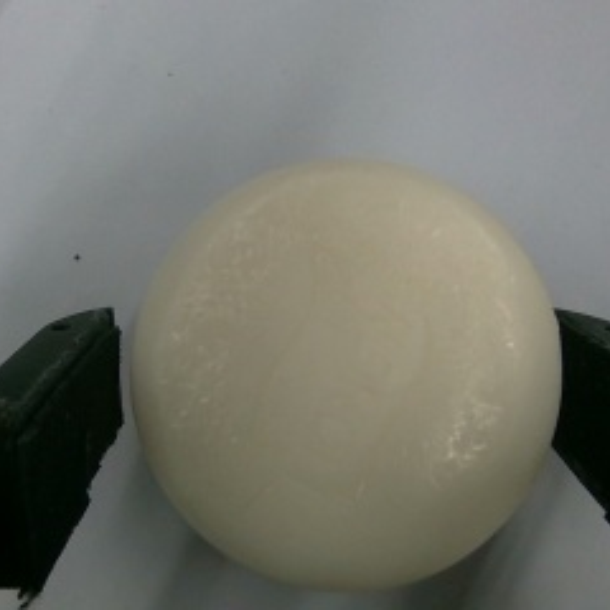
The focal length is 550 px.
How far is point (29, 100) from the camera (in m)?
0.129
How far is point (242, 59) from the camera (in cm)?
12.8
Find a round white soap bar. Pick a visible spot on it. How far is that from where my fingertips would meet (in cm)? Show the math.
Where the fingertips would meet: at (326, 341), depth ≈ 11.4 cm
Round white soap bar: at (344, 369), depth ≈ 7.7 cm
Ahead = object depth - fingertip depth = 7.7 - 11.4 = -3.7 cm
Right of the fingertips ≈ -0.1 cm
Down from the fingertips ≈ 0.2 cm
Straight-line distance = √(ahead² + right² + down²) = √((-3.7)² + (-0.1)² + 0.2²) = 3.7 cm
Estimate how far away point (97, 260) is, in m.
0.123
